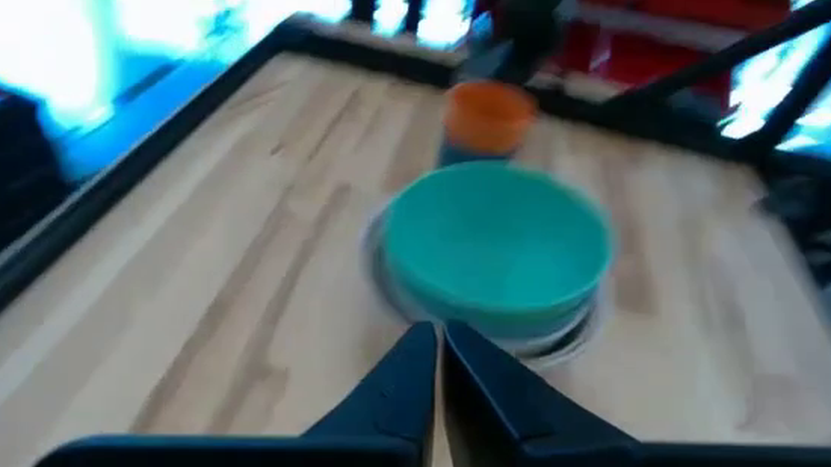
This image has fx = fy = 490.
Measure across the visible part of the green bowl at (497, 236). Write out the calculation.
Real span ≈ 14.5 cm
Edge pixels: (389, 214), (600, 278)
Apparent span = √((600 - 389)² + (278 - 214)²) = 220 px
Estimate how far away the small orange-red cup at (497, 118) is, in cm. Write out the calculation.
Real span ≈ 8.0 cm
Edge pixels: (447, 112), (532, 123)
Apparent span = √((532 - 447)² + (123 - 112)²) = 86 px
Distance from the camera = focal length · real span / apparent span = 490 · 8.0 / 86 = 45.6 cm
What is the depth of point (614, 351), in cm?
44.0
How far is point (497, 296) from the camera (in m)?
0.34
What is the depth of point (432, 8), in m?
1.02
